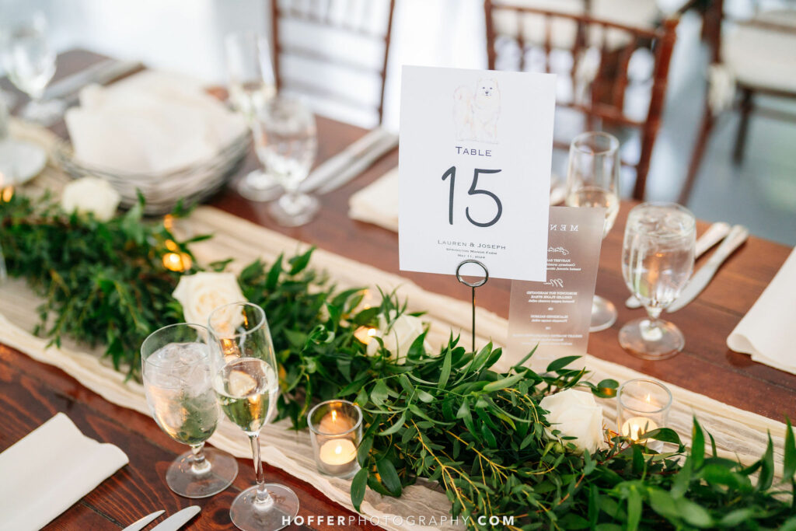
Report the depth value at the wine glass at (596, 193). Roughly 1.107 meters.
Grasp planning: width of the wine glass at (596, 193)? Something like 0.054 meters.
real length of the wine glass at (596, 193)? That's around 0.201 meters.
